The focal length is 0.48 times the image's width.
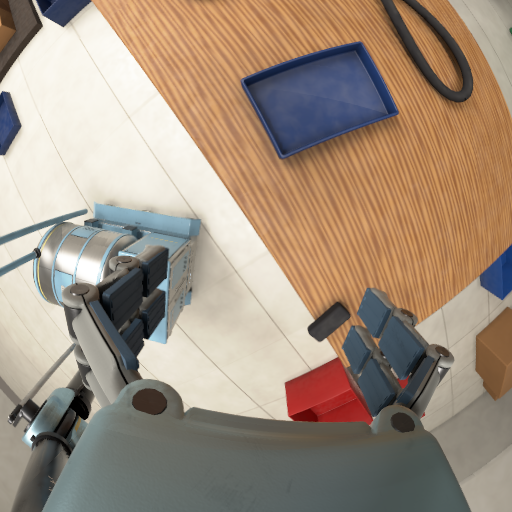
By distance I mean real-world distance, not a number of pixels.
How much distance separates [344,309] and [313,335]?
11.9 centimetres

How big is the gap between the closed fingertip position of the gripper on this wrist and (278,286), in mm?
1433

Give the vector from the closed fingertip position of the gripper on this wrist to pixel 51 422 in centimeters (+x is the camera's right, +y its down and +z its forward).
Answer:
(-32.2, 23.0, 8.1)

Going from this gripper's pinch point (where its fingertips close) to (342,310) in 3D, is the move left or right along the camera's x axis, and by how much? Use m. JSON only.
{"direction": "right", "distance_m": 0.241}

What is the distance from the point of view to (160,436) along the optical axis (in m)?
0.034

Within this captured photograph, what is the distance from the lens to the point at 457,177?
565 millimetres

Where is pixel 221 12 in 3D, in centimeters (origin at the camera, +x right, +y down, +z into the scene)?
(-9.4, -66.2, 43.5)

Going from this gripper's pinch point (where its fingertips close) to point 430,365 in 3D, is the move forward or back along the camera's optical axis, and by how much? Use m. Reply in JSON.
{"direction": "back", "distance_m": 0.074}

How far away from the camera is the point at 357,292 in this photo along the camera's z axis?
0.688 metres

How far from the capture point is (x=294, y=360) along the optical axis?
176.3 cm

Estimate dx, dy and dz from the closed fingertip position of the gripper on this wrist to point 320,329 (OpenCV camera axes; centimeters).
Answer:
(18.3, 18.5, 53.6)

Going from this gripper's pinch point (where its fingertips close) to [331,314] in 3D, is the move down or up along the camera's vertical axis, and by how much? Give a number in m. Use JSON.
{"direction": "down", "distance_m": 0.138}

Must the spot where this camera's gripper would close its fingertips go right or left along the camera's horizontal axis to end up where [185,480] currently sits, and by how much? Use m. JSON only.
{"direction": "left", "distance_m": 0.016}

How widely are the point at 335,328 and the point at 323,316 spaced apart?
2.07 inches

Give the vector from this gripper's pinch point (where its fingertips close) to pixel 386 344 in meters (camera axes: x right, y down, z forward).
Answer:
(0.061, 0.016, -0.039)

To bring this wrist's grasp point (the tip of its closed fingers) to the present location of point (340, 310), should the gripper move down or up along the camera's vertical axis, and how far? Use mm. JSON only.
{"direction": "down", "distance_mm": 125}

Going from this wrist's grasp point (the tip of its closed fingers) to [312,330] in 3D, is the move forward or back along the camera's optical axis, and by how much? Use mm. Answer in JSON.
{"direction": "forward", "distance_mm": 542}

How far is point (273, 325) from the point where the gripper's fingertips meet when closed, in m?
1.582

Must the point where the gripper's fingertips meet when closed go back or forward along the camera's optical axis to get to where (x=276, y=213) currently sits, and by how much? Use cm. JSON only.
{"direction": "forward", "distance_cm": 47.3}

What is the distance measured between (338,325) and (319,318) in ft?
0.200
